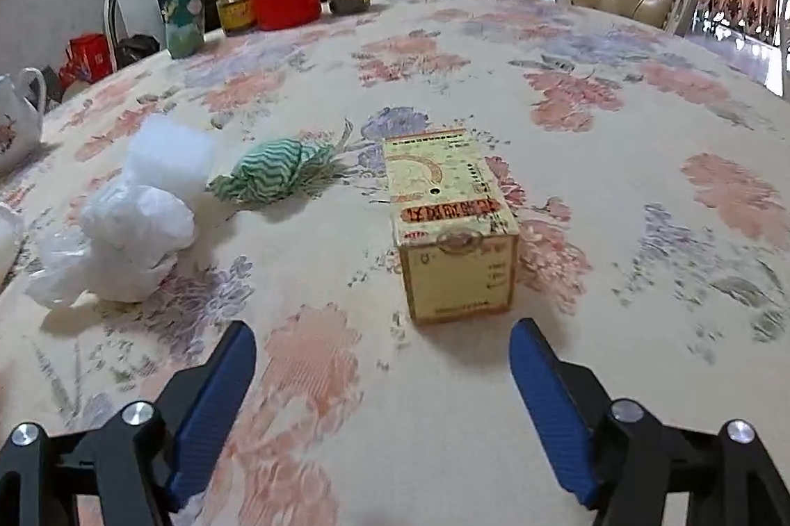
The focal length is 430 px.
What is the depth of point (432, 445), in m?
0.151
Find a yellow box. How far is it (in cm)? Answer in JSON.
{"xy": [455, 233], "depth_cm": 17.0}
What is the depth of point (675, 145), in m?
0.294
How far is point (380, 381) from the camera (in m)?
0.178
